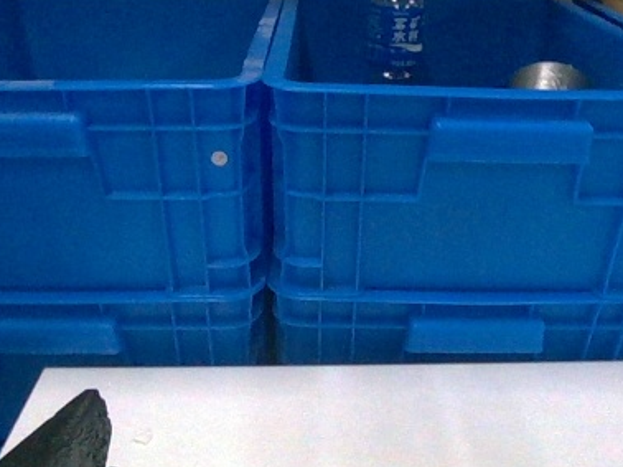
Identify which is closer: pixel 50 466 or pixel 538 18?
pixel 50 466

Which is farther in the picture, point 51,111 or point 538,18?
point 538,18

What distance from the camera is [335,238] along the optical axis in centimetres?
47.0

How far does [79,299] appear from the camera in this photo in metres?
0.478

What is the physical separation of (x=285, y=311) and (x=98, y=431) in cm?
40.6

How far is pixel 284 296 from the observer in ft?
1.613

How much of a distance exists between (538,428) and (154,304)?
28.3 centimetres

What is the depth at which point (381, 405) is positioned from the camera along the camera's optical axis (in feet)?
1.510

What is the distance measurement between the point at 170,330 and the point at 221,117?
0.562ft

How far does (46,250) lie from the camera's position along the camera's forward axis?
467mm

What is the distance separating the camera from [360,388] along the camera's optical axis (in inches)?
18.74

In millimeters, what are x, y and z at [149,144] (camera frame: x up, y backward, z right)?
(56, -429, -102)

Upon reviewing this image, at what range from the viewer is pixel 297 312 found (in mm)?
500

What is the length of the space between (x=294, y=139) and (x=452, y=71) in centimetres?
44.9

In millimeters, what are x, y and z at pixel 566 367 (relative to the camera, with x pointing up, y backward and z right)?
(-102, -498, 194)

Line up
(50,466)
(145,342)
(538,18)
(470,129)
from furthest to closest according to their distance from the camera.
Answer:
(538,18), (145,342), (470,129), (50,466)

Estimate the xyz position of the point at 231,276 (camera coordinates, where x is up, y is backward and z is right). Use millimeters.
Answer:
(-31, -480, -57)

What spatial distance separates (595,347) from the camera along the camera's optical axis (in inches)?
20.30

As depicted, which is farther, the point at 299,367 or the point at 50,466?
the point at 299,367

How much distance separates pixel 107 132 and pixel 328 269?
0.577 ft

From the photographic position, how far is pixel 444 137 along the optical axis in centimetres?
41.5

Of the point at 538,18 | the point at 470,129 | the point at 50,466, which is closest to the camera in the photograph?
the point at 50,466

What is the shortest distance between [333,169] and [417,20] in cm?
34.0
